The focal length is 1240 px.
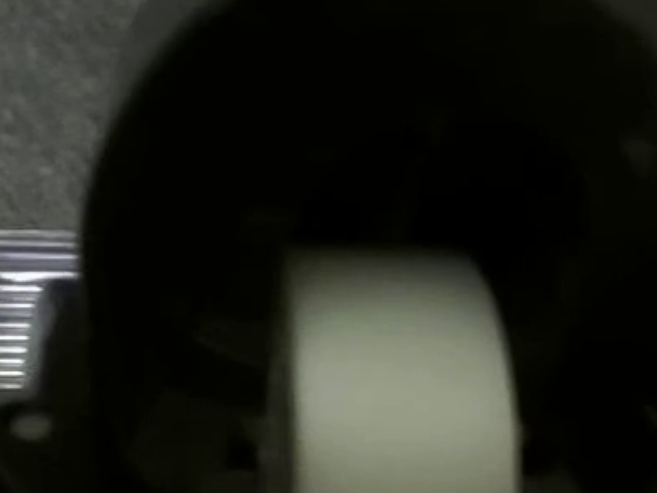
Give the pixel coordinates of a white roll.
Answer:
(402, 446)

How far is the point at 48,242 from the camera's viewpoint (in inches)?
10.70

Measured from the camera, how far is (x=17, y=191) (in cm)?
26.5

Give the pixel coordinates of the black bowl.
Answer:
[461,134]

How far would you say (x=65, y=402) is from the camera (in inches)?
5.01

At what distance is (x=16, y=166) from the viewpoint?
26.2cm

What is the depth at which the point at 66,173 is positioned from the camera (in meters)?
0.265

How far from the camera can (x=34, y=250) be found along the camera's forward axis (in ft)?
0.893
